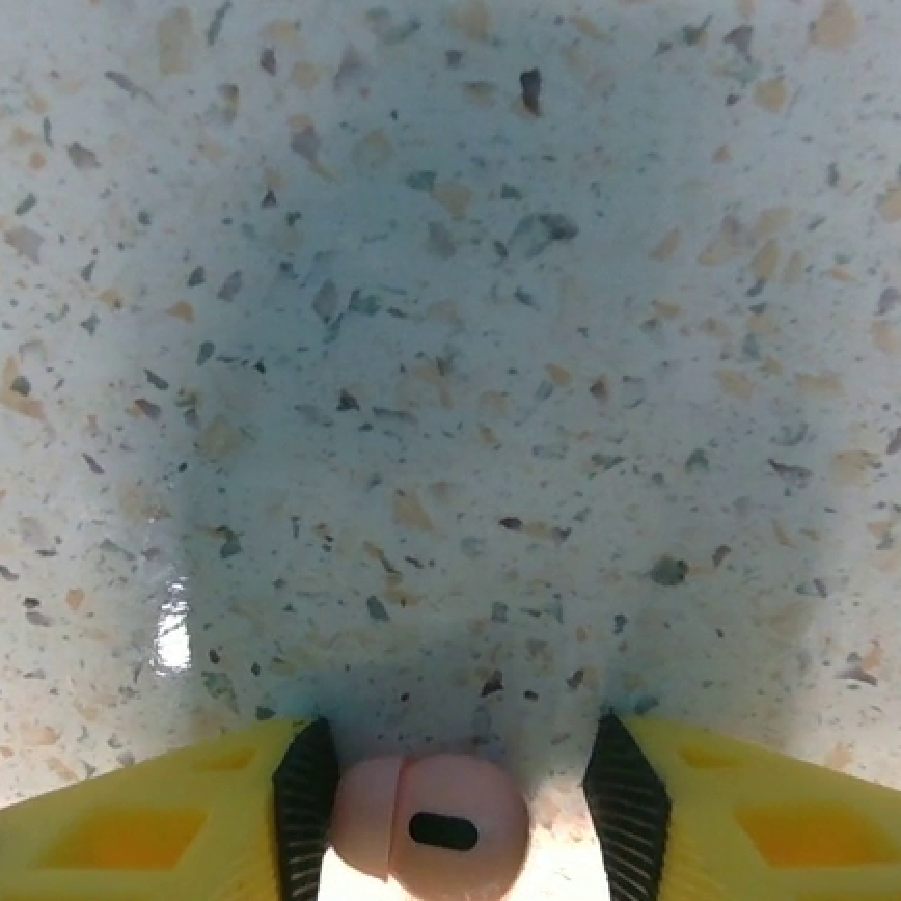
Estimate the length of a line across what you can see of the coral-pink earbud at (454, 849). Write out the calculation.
Real size: about 2.0 cm
Endpoints: (337, 849), (526, 849)
Size in pixels = 526 - 337 = 189 px
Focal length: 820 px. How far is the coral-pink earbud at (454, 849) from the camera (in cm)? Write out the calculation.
Distance = focal length * real size / size in pixels = 820 * 2.0 / 189 = 8.7 cm
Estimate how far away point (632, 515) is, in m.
0.082
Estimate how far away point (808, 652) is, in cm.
8.6
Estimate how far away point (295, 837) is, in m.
0.079
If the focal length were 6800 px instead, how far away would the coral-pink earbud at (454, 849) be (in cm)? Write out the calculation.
Distance = focal length * real size / size in pixels = 6800 * 2.0 / 189 = 72.0 cm
